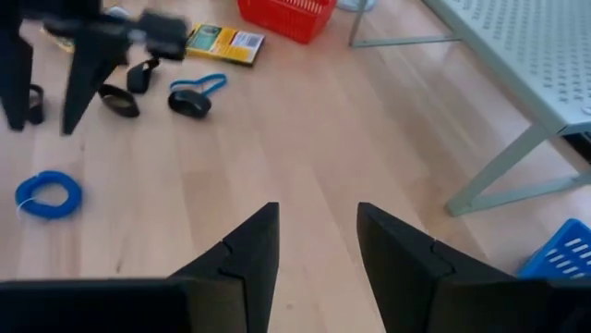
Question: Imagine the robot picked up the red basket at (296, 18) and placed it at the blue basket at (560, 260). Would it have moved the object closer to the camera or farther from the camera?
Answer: Closer

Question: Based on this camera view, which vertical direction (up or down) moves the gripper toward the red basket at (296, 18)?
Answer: Up

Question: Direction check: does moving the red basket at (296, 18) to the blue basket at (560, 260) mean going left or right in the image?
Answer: Right

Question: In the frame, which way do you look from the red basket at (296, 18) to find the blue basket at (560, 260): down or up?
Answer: Down

